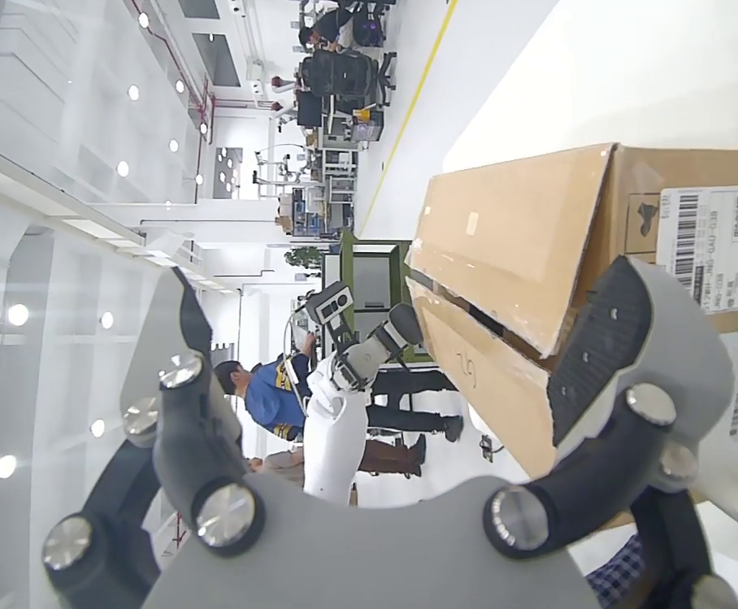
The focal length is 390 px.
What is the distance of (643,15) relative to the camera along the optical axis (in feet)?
1.00

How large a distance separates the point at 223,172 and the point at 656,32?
654.7 centimetres

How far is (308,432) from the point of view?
0.69 m

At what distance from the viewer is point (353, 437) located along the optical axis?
0.67 metres

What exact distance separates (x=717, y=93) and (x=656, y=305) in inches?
12.74

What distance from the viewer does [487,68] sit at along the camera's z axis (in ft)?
6.21

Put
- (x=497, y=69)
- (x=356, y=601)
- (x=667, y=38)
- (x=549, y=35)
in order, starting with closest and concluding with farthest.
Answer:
(x=356, y=601)
(x=667, y=38)
(x=549, y=35)
(x=497, y=69)

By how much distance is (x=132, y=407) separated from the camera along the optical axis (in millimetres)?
85

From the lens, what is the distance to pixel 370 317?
2155mm

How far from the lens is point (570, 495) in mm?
65

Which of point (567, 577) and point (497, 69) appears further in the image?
point (497, 69)

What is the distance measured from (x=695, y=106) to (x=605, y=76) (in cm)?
12.8

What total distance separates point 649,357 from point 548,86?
53.6cm

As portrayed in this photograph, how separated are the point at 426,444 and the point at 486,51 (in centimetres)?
291.4

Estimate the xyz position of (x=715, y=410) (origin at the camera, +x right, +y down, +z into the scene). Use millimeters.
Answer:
(69, 22, 73)

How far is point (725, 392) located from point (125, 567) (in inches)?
4.55

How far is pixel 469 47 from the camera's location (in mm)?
2094

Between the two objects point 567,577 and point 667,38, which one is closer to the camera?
point 567,577

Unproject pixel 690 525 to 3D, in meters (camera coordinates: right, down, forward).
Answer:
(0.061, 0.043, 0.072)

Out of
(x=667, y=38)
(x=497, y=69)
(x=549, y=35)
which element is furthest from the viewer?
(x=497, y=69)

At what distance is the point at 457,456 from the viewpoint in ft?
8.75

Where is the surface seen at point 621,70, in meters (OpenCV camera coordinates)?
(0.259, -0.239, 0.344)

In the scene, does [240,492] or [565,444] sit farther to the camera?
[565,444]
